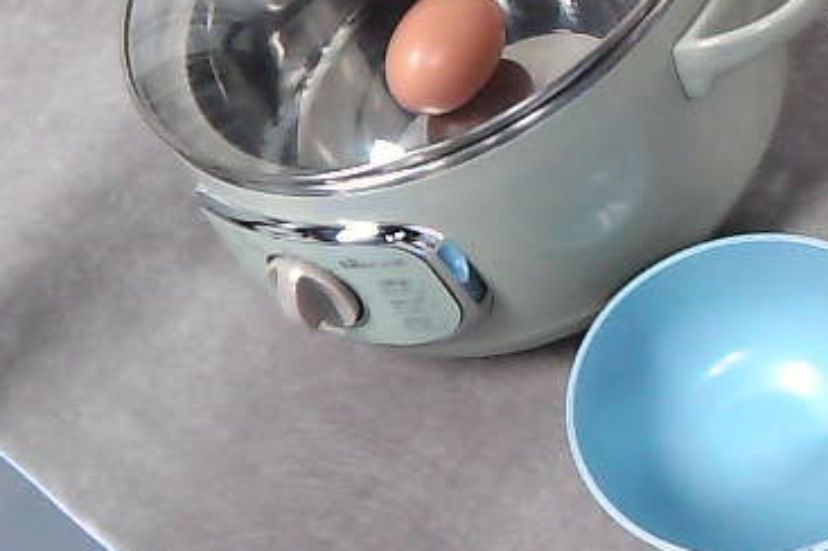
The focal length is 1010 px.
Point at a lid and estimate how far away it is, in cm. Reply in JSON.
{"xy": [267, 14], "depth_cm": 45.4}
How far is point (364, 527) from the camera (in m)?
0.435
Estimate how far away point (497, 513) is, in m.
0.415
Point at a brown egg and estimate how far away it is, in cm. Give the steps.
Location: (447, 44)
Edge pixels: (394, 99), (493, 0)
Apparent size = sqrt((493 - 394)^2 + (99 - 0)^2) = 140 px
Real size: about 5.8 cm
Depth = focal length * real size / apparent size = 1010 * 5.8 / 140 = 41.8 cm
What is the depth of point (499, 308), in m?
0.383
